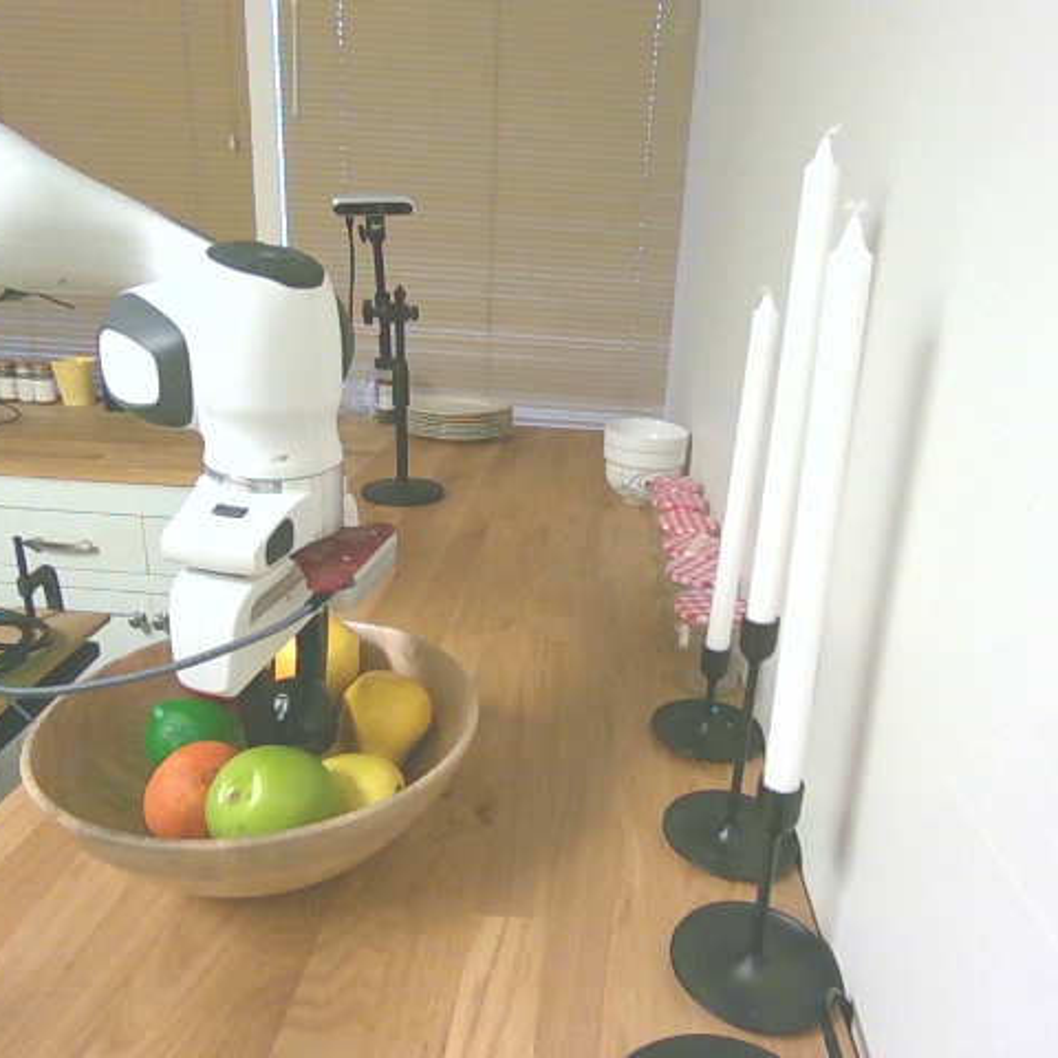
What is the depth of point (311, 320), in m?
0.503
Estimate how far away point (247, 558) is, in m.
0.496
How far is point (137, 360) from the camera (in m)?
0.527
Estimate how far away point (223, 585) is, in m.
0.505
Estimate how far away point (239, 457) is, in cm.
52.2
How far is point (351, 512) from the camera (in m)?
0.651
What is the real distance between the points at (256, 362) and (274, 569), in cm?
12.5
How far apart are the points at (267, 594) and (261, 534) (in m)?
0.060
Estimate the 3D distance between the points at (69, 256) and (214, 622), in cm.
34.9
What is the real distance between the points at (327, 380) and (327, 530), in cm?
9.9
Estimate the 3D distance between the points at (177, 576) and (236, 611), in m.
0.044
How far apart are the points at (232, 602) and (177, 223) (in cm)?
36.1
